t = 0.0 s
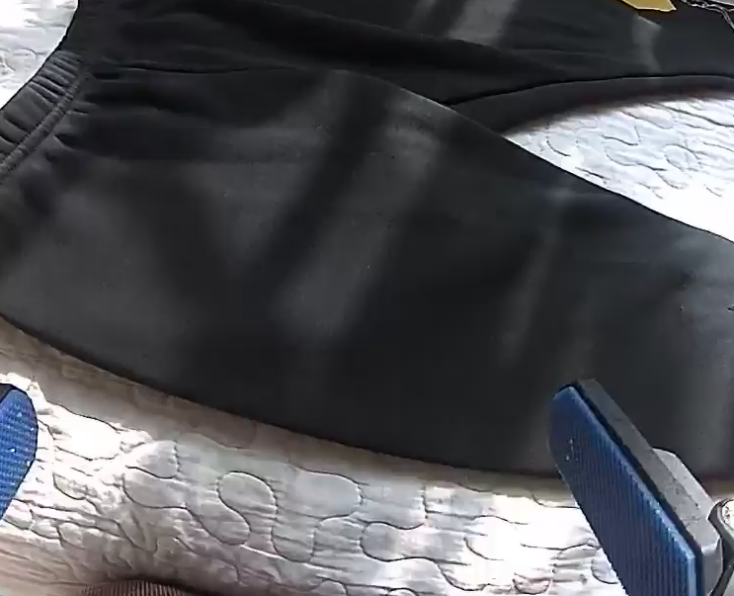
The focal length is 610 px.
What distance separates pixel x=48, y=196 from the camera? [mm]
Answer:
About 223 mm
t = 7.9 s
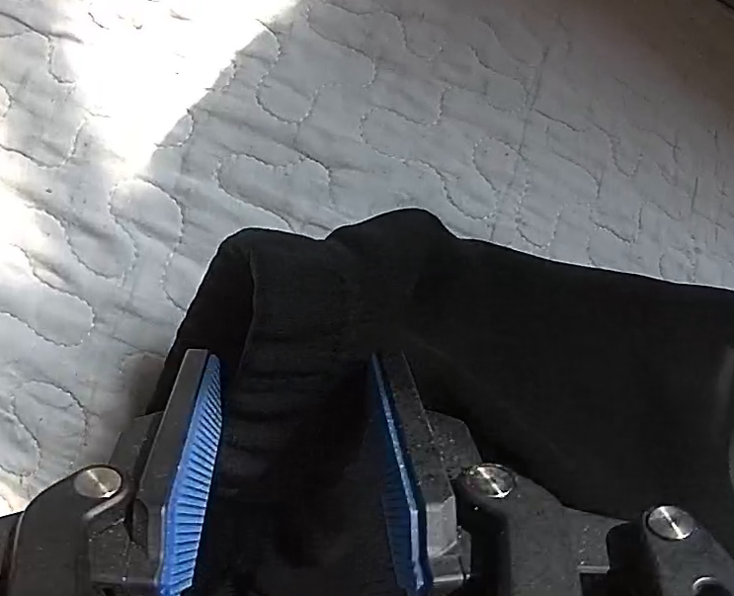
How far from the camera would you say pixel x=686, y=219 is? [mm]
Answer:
About 237 mm
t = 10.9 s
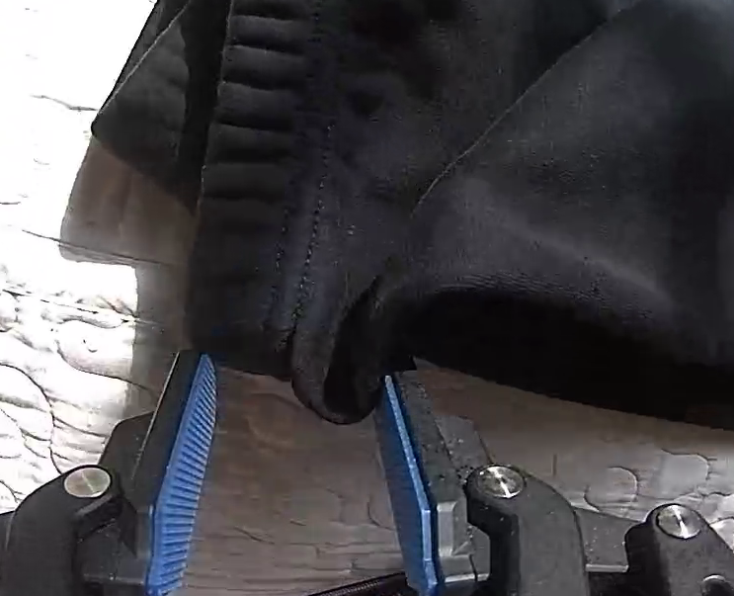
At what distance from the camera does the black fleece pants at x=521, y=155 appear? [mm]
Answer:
About 149 mm
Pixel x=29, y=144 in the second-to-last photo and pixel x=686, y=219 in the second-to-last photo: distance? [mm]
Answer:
About 252 mm
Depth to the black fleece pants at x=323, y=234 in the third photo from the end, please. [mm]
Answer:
About 231 mm
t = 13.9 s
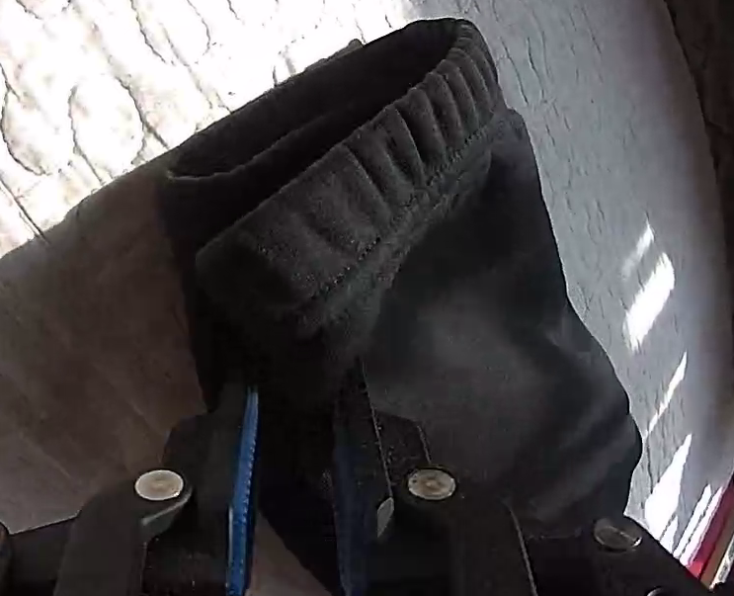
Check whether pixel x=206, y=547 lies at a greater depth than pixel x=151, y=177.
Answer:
No
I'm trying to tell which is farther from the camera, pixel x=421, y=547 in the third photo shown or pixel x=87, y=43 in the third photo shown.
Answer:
Pixel x=87, y=43 in the third photo shown
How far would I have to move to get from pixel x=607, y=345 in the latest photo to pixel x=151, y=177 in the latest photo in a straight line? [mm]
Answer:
About 262 mm
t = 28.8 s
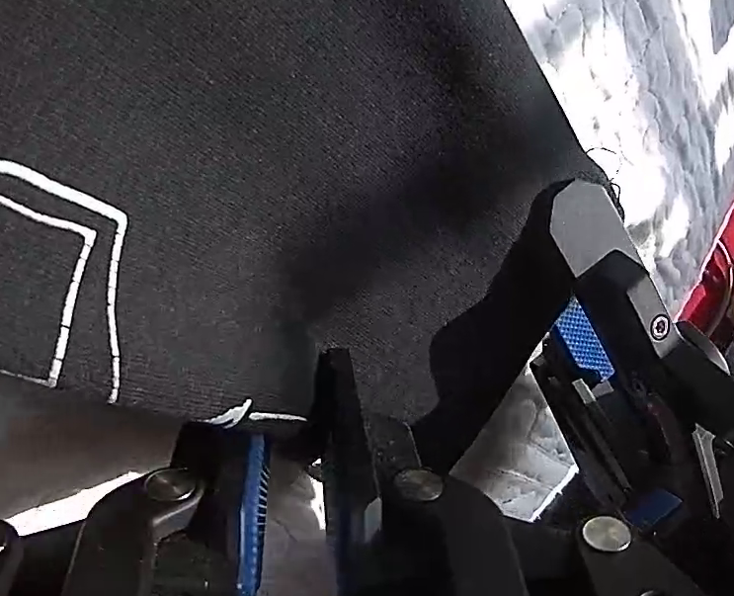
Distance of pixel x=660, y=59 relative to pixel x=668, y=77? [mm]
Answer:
About 12 mm
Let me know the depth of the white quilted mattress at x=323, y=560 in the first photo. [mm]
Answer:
About 205 mm
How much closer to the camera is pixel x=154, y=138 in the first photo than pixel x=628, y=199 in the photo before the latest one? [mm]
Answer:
78 mm
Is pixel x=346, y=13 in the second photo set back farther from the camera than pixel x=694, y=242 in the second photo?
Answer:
No
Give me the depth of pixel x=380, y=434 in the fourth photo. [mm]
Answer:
About 97 mm
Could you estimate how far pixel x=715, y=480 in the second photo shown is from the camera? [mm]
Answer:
About 222 mm
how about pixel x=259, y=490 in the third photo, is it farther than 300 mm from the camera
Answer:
No
